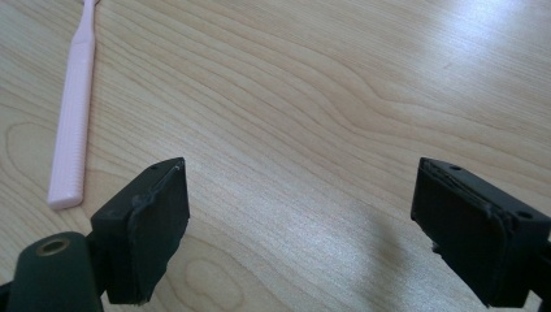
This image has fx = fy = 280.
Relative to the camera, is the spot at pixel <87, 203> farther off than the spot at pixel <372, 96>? No
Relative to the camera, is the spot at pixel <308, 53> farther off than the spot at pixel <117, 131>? Yes
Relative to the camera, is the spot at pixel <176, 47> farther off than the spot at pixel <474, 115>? Yes
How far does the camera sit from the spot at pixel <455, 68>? The depth is 16.4 cm.
